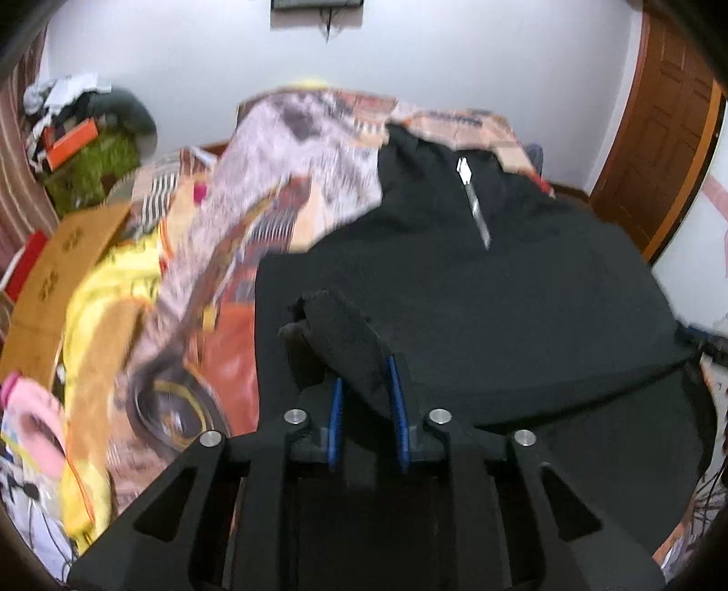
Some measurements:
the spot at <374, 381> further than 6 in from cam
No
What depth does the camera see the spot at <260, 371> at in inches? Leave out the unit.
9
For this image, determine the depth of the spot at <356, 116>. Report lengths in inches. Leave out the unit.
21
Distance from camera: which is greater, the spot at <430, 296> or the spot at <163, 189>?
spot at <163, 189>
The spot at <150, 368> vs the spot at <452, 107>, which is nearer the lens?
spot at <150, 368>
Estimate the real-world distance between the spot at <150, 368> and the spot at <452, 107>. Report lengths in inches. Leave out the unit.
63
